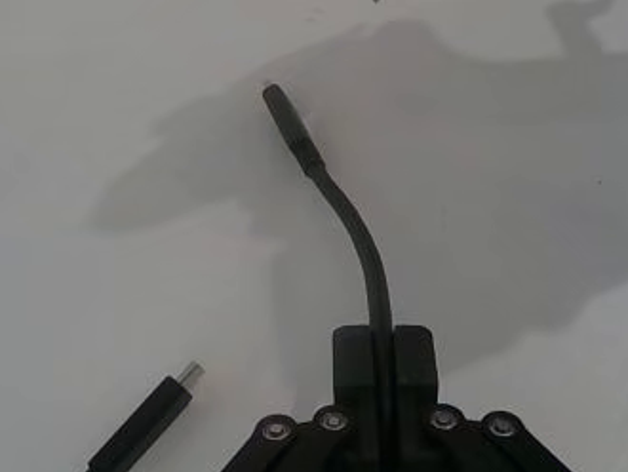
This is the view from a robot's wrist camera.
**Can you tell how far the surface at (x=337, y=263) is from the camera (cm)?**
about 20.6 cm

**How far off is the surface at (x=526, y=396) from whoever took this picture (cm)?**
about 17.6 cm

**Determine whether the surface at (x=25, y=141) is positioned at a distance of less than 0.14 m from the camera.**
no

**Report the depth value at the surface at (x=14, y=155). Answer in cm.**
about 23.4 cm

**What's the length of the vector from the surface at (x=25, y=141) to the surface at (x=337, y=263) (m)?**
about 0.106 m

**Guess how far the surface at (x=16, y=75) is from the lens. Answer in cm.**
about 25.9 cm

